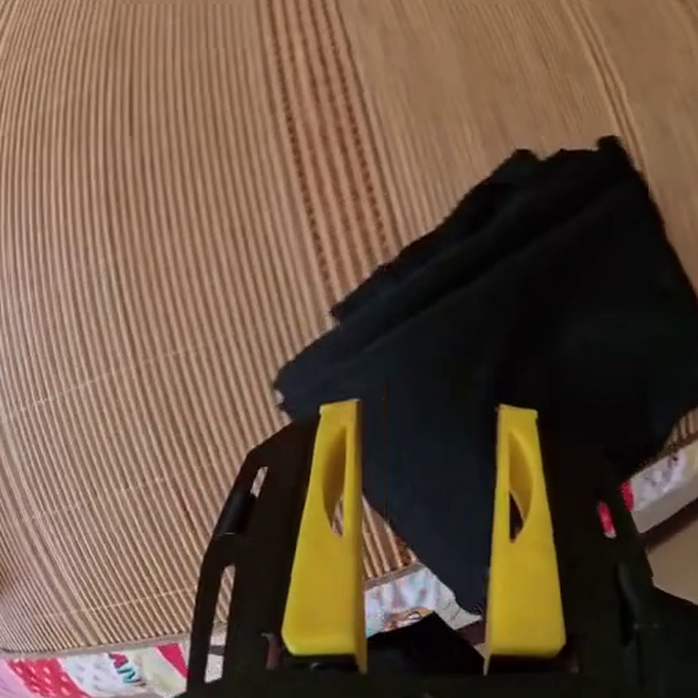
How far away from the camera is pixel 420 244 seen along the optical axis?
1.202 ft

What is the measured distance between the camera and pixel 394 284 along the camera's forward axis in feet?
1.16

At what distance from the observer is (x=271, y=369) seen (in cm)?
36.5

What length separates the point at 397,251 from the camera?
37.4 centimetres

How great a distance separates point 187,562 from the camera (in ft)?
1.16

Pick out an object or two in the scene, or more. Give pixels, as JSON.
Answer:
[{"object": "striped bamboo mat", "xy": [181, 196]}, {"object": "black pants", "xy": [518, 346]}]

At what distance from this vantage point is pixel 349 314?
360mm

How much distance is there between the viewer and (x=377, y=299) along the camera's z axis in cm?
35.0

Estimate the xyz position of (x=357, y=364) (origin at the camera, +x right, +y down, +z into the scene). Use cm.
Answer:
(0.7, 1.3, 35.1)

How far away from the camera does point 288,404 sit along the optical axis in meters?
0.36

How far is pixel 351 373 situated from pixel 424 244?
142 mm

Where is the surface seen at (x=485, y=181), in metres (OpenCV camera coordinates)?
(0.134, -0.180, 0.374)
